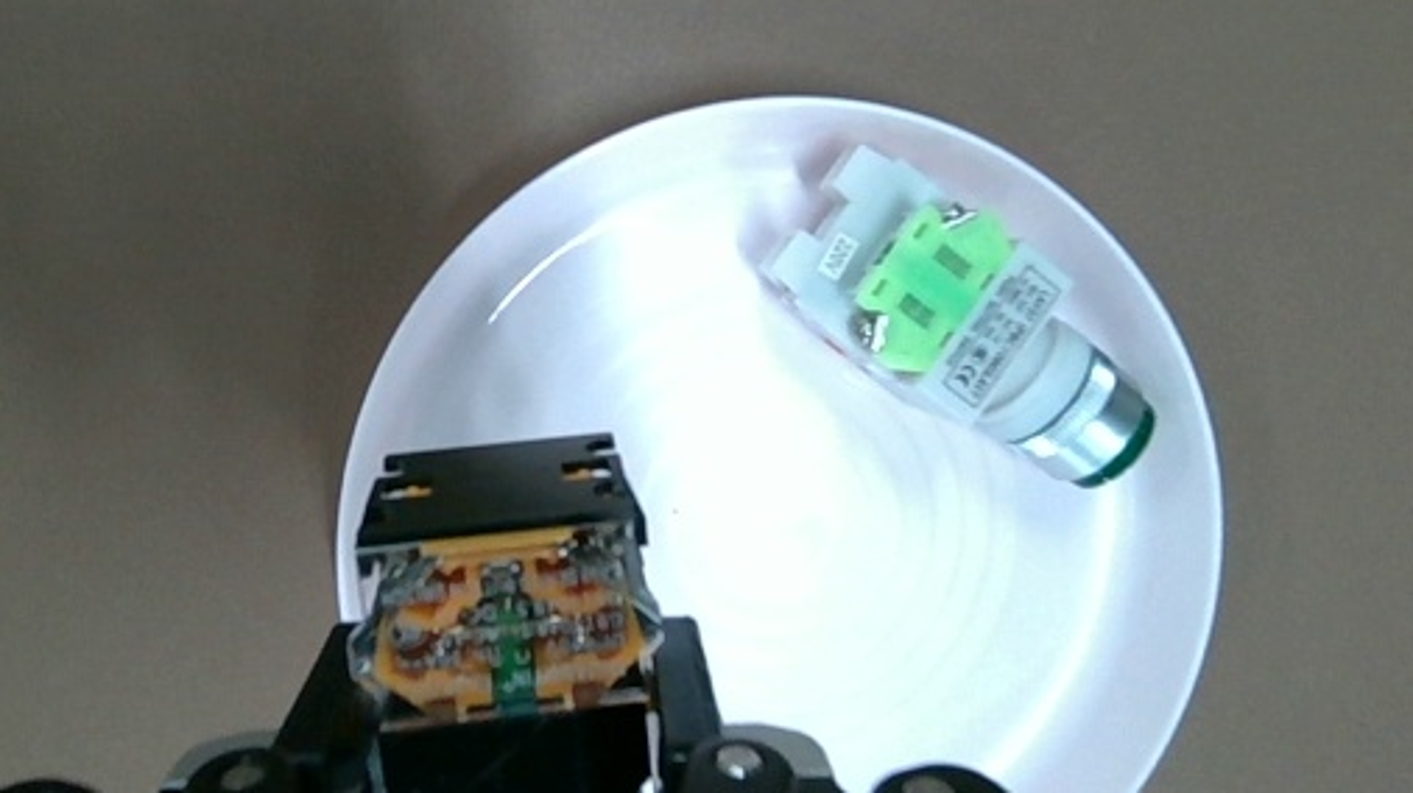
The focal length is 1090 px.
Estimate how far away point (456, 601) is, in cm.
12.9
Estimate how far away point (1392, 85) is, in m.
0.244
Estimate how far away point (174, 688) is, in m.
0.227
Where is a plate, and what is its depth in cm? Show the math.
Location: (908, 598)
Opposite edges: (423, 291), (1219, 572)
Apparent size = sqrt((1219 - 423)**2 + (572 - 291)**2) = 844 px
True size ~ 17.5 cm
Depth = focal length * true size / apparent size = 1090 * 17.5 / 844 = 22.6 cm
